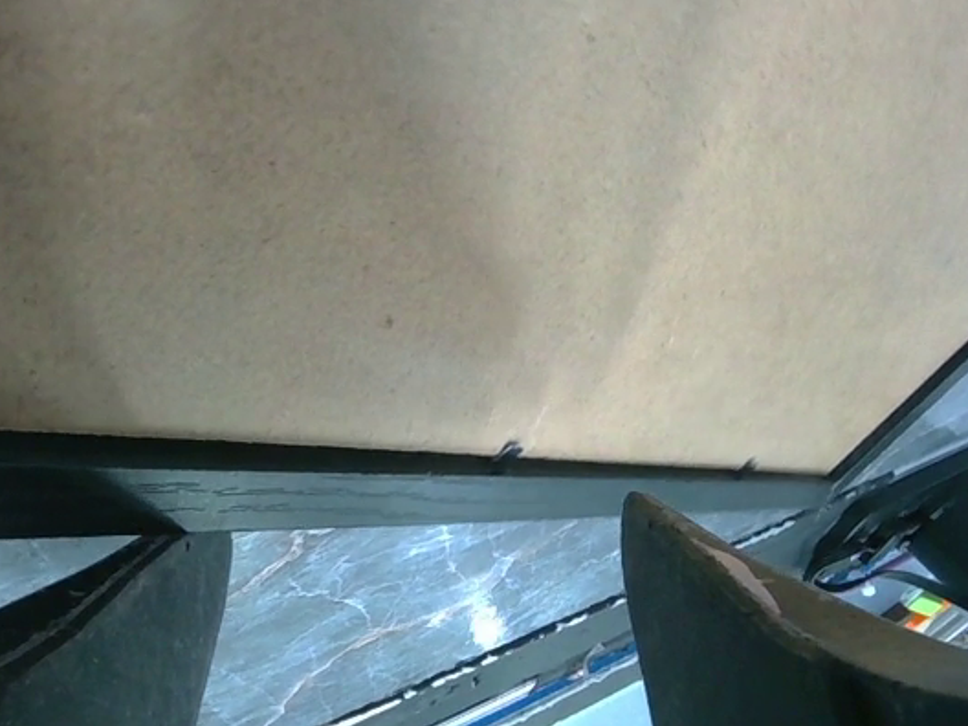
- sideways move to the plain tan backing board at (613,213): Right by 3 centimeters.
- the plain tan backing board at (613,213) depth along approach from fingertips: 3 centimeters.
